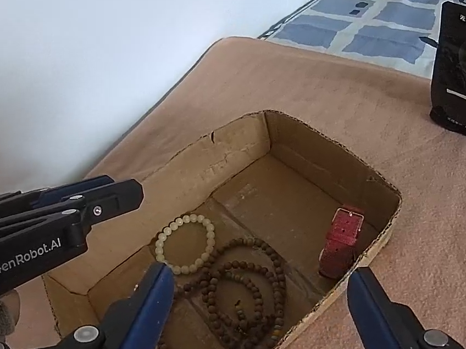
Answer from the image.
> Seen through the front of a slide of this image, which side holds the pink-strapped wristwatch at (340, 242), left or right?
right
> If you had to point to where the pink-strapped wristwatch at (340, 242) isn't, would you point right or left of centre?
left
